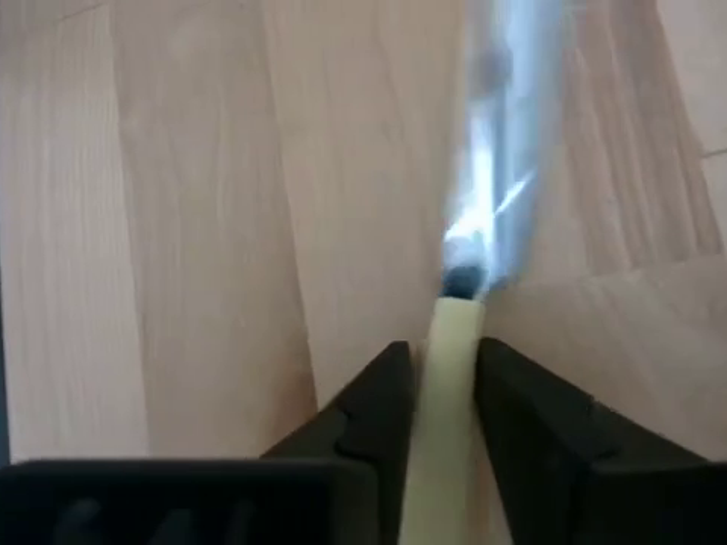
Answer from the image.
Assess if pixel (15, 383) is at a larger distance from the camera than pixel (652, 168). (yes/no) Yes.
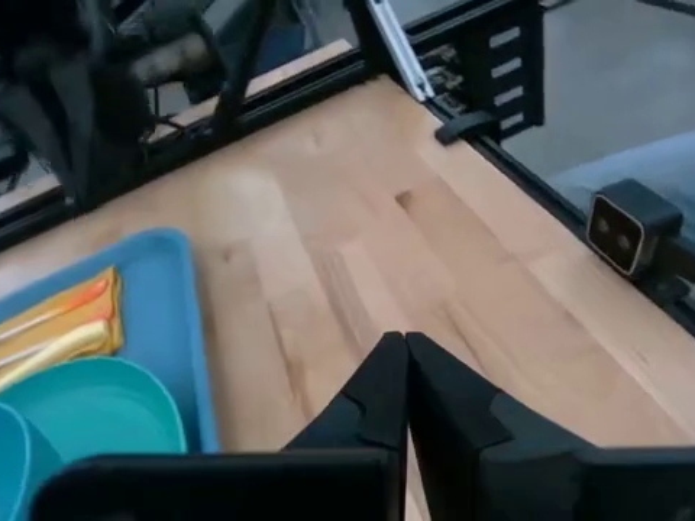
Assess if pixel (149, 392) is at a larger distance from the camera than pixel (387, 132). (yes/no) No.
